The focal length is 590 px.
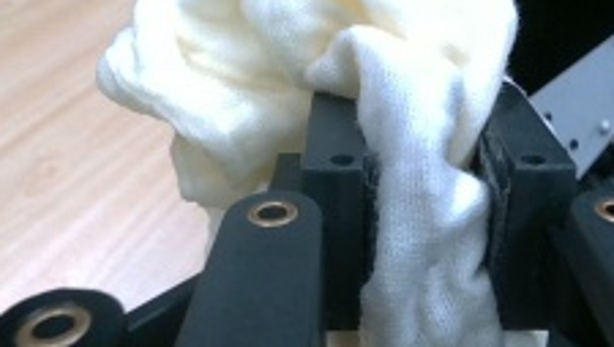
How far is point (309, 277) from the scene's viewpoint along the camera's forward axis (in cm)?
6.5

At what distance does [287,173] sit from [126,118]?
1.227ft

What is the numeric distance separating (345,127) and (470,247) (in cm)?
2.6

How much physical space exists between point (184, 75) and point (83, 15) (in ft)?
1.527

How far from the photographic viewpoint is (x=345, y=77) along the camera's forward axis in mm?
96

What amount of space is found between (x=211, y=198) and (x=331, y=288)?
0.045 meters

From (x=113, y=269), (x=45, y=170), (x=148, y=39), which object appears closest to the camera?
(x=148, y=39)

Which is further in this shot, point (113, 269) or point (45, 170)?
point (45, 170)

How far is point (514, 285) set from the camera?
84 mm

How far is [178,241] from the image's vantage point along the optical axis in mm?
377

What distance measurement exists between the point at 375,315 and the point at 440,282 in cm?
1.1

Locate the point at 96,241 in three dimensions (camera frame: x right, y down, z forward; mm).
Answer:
(-123, 40, 370)

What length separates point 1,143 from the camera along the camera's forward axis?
0.413 m

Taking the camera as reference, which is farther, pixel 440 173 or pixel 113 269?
pixel 113 269

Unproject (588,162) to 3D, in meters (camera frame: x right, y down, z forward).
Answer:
(0.144, -0.005, 0.290)

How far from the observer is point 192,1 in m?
0.106

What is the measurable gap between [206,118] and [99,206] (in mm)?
306

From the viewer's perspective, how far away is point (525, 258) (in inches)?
3.24

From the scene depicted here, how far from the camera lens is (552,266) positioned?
3.11 inches

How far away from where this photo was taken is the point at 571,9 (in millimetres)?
884

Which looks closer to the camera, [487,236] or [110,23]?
[487,236]

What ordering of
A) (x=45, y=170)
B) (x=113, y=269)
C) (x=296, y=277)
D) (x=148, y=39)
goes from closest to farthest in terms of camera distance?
(x=296, y=277) → (x=148, y=39) → (x=113, y=269) → (x=45, y=170)

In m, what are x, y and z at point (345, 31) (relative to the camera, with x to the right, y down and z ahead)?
(0.006, -0.023, 0.093)
